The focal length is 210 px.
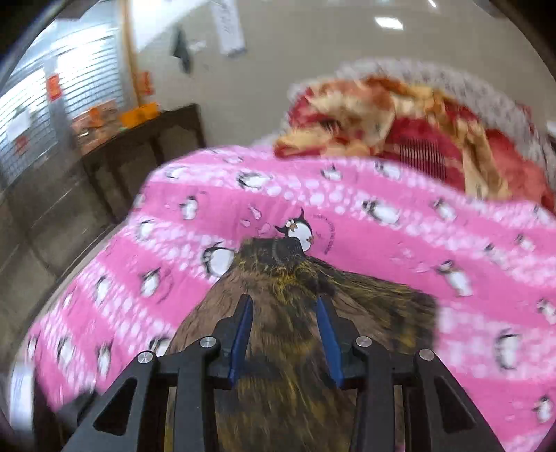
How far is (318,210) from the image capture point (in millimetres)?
260

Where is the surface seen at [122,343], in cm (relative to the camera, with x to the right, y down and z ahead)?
(-20.5, 13.0, 20.0)

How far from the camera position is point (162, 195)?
364 millimetres

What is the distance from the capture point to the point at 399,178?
1.021 feet

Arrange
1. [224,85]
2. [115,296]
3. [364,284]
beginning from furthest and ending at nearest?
[224,85], [115,296], [364,284]

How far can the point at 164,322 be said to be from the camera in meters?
0.226

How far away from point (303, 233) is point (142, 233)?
11.68 inches

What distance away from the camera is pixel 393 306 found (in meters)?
0.161

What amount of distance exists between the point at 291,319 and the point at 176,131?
1.642 m

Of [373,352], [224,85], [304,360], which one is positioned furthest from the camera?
[224,85]

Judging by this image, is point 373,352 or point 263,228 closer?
point 373,352

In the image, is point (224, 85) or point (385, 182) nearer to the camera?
point (385, 182)

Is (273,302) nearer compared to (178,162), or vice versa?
(273,302)

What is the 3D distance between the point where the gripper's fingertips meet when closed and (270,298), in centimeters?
6.7

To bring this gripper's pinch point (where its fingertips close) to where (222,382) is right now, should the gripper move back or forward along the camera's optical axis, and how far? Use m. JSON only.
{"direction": "back", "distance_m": 0.064}

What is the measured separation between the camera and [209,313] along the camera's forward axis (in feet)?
0.635

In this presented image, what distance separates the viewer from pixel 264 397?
0.132 meters

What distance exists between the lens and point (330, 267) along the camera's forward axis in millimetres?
206

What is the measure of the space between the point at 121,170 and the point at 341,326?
157.7cm

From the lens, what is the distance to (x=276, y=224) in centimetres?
26.5

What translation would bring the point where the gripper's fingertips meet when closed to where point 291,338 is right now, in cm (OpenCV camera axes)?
(0.9, 4.1, 3.5)

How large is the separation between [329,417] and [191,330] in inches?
5.70

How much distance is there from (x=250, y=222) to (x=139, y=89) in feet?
7.514

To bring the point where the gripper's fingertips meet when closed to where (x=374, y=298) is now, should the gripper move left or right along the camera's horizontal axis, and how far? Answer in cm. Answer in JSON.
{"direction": "right", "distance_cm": 8.2}

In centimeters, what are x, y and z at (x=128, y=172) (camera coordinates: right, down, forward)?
(-104.8, -49.7, 115.0)

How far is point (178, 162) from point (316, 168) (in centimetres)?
29.9

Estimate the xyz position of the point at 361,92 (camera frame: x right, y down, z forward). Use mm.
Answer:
(235, -432, 465)
